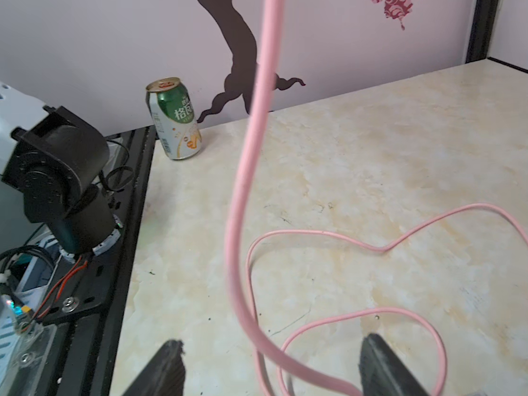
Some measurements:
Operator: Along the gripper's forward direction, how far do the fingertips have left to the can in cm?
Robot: Around 40.8 cm.
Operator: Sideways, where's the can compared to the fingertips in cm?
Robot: Left: 14.7 cm.
